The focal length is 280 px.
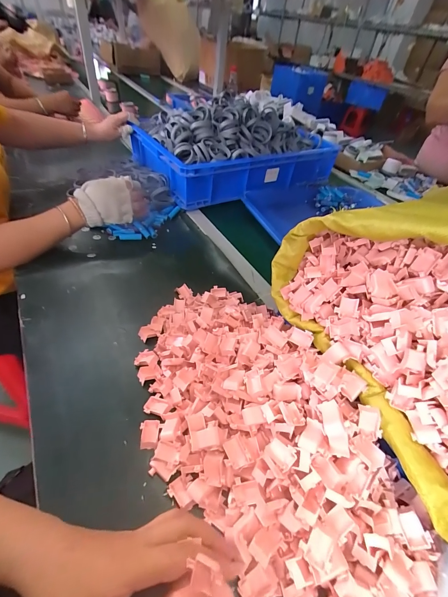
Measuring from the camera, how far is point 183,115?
80.5 cm

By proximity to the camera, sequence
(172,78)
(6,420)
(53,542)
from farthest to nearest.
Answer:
(172,78)
(6,420)
(53,542)

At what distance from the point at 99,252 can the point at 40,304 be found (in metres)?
0.166

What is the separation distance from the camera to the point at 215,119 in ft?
2.707

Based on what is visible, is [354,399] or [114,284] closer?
[354,399]

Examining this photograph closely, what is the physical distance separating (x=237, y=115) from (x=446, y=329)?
78.7 centimetres

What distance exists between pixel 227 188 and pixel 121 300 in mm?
464

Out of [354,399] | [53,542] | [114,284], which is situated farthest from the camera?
[114,284]

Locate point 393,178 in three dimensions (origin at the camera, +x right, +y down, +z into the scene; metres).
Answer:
(0.661, -0.467, 1.098)

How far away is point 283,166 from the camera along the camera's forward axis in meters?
0.858

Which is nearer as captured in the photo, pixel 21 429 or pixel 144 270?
pixel 144 270

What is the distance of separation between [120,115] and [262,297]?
0.763 meters

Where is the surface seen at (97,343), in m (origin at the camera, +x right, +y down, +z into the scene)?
(-0.208, 0.075, 0.461)

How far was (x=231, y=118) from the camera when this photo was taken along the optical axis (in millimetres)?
794

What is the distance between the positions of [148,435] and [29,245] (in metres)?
0.453

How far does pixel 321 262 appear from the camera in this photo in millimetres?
406

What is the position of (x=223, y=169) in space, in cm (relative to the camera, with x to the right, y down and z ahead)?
(-0.1, -34.4, 74.7)

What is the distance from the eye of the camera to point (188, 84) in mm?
2062

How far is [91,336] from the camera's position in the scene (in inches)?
18.50

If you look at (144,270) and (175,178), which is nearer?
(144,270)

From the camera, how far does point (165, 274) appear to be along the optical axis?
58.3 centimetres

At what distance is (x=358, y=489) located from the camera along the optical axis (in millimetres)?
282

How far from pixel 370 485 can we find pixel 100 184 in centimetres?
67.4
